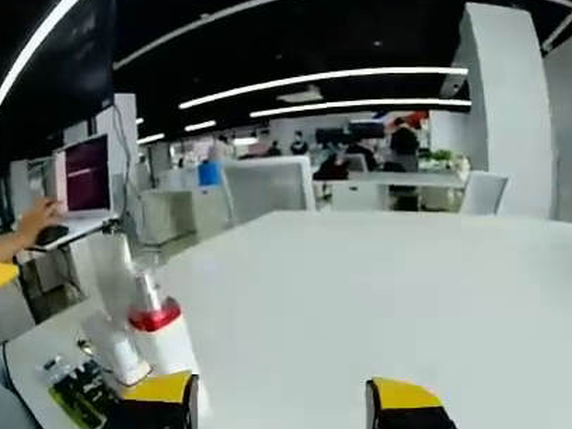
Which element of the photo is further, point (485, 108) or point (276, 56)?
point (276, 56)

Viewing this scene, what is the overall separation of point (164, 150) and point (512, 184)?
16.960ft

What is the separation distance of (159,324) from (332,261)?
49.3cm

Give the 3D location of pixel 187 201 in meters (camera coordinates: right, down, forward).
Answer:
(-1.243, -0.182, 3.610)

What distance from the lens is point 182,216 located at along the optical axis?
12.139ft

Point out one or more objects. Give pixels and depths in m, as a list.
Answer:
- red-capped bottle (156, 327): 0.189 m

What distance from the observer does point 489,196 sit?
155.7 centimetres

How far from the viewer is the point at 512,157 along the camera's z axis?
6.930 feet

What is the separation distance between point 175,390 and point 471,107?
3.519m

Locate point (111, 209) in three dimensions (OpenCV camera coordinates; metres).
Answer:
(-0.483, -0.023, 0.724)

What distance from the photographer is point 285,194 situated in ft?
4.614

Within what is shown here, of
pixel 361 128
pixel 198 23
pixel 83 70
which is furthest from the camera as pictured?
pixel 361 128

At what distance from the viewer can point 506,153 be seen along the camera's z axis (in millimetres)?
2134

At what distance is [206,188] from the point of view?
10.114 ft

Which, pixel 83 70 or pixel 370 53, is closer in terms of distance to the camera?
pixel 83 70

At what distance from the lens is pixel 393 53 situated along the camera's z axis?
3903 mm

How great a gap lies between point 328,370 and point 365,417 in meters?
0.081

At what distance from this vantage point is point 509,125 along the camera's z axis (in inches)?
81.39
